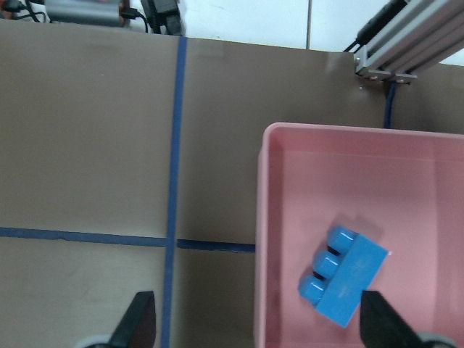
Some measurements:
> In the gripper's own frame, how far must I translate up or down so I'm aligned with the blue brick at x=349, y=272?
down by 0.065 m
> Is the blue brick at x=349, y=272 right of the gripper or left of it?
right
